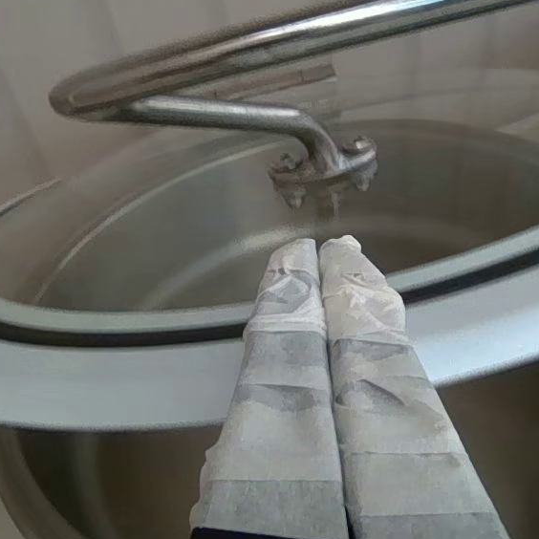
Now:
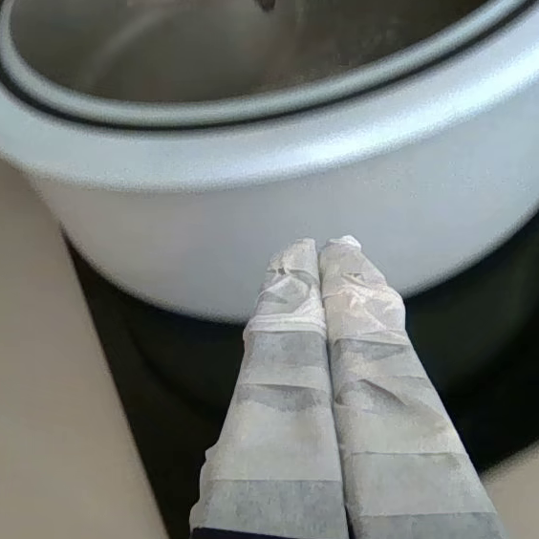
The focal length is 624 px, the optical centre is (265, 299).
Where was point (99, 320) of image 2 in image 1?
out of view
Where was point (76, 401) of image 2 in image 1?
out of view
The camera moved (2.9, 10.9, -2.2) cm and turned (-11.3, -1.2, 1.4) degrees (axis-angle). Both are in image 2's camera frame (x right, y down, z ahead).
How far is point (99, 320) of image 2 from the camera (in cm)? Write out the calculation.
In image 1: out of view, so can't triangulate
Estimated depth ≈ 34.0 cm
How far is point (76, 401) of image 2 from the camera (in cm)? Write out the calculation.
In image 1: out of view, so can't triangulate
Estimated depth ≈ 31.4 cm
